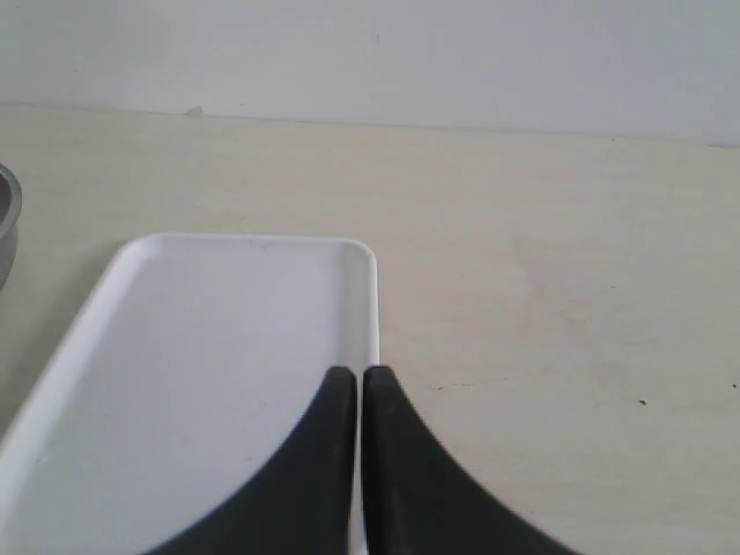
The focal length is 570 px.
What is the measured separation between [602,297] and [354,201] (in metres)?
0.237

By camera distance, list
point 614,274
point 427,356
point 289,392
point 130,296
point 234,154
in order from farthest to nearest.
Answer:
point 234,154 → point 614,274 → point 130,296 → point 427,356 → point 289,392

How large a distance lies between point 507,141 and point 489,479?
453 millimetres

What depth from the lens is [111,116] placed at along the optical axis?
2.293 ft

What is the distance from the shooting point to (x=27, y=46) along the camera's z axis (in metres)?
0.666

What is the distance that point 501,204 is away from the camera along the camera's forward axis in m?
0.551

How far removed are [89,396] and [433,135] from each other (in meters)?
0.473

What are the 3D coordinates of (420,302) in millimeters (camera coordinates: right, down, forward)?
(39, 36, 427)

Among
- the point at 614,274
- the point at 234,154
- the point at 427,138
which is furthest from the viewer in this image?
the point at 427,138

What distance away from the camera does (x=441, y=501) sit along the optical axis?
70mm

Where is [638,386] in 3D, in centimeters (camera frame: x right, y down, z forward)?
(17.2, 8.4, 36.6)

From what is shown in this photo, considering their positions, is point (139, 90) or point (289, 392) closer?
point (289, 392)

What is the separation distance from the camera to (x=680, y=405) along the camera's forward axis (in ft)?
1.162

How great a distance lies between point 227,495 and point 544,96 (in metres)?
0.554

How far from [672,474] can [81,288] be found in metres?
0.408

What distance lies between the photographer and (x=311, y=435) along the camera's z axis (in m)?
0.087

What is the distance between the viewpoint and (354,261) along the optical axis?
461 mm

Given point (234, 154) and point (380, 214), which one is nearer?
point (380, 214)

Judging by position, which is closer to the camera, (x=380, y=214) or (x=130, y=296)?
(x=130, y=296)

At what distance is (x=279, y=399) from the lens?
34.8 cm

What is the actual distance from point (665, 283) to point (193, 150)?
1.575 ft

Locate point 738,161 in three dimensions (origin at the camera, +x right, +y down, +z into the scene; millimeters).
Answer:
(416, -104, 646)

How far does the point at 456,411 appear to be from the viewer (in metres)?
0.345
